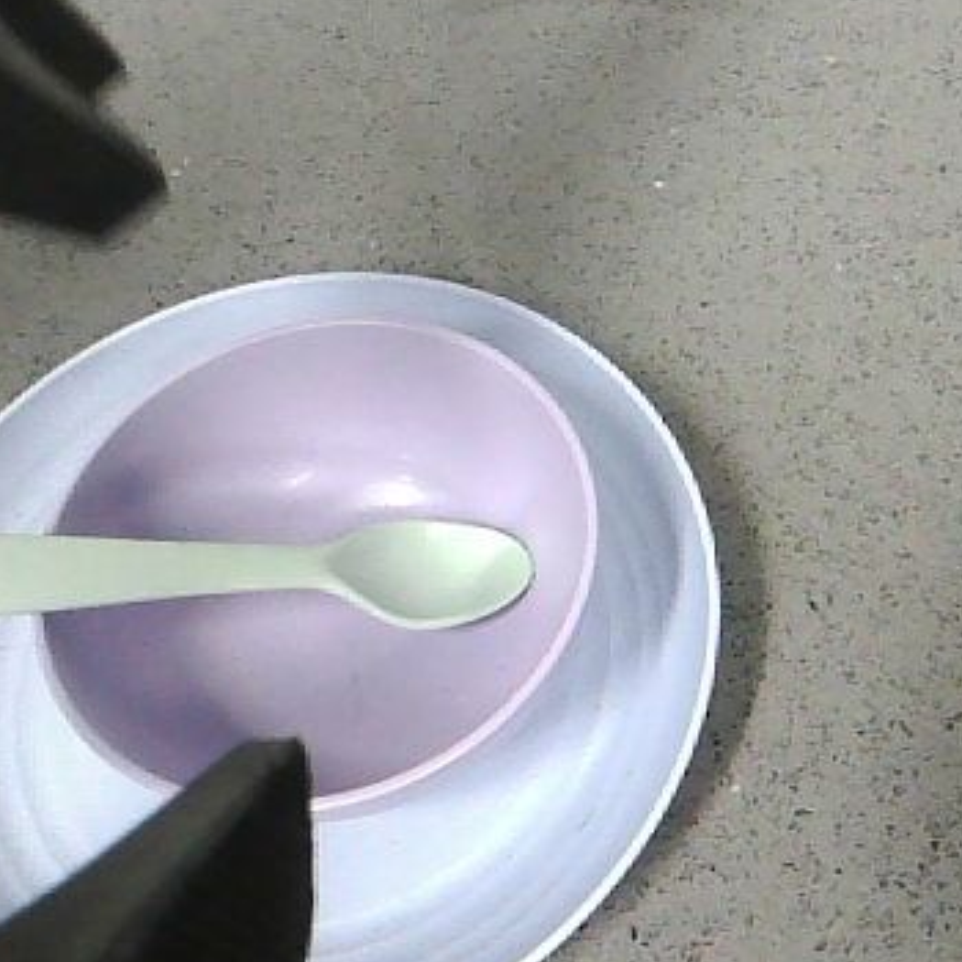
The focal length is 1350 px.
**Question:** To keep clear of the spoon at 416,573, should the operator jog the gripper to the right or left, as seen in the camera image?
**Answer:** Right

**Question:** In the camera image, which side of the spoon at 416,573, left or right, is the one nearer the gripper?
**Answer:** Right

